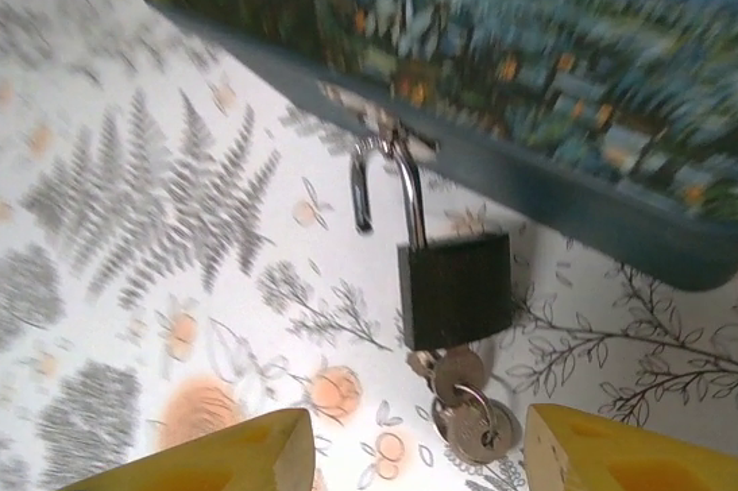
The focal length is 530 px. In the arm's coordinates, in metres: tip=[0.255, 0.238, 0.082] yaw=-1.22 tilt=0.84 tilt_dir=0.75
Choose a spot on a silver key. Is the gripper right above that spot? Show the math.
Silver key: pixel (460, 366)
Spot straight below the gripper: (506, 420)
Offset right in the picture ≈ -0.012 m
Offset up in the picture ≈ 0.015 m
Picture right, in the arm's axes = (cos(yaw), sin(yaw)) = (cos(-1.22), sin(-1.22)) = (0.344, -0.939)
Picture up, in the arm's axes = (-sin(yaw), cos(yaw)) = (0.939, 0.344)
Move = offset right × picture right + offset up × picture up = -0.012 × (0.344, -0.939) + 0.015 × (0.939, 0.344) = (0.010, 0.016) m
Target = tip + move = (0.255, 0.238) + (0.010, 0.016) = (0.265, 0.254) m
Distance to move = √(0.010² + 0.016²) = 0.019 m
Lined up (within 0.02 m)? 0.019 < 0.02, so yes
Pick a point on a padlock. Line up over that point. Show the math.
Padlock: pixel (455, 281)
Spot straight below the gripper: (506, 420)
Offset right in the picture ≈ -0.006 m
Offset up in the picture ≈ 0.035 m
Picture right, in the arm's axes = (cos(yaw), sin(yaw)) = (cos(-1.22), sin(-1.22)) = (0.344, -0.939)
Picture up, in the arm's axes = (-sin(yaw), cos(yaw)) = (0.939, 0.344)
Move = offset right × picture right + offset up × picture up = -0.006 × (0.344, -0.939) + 0.035 × (0.939, 0.344) = (0.031, 0.018) m
Target = tip + move = (0.255, 0.238) + (0.031, 0.018) = (0.286, 0.256) m
Distance to move = √(0.031² + 0.018²) = 0.036 m
Lined up to begin with (within 0.02 m)? 0.036 ≥ 0.02, so no
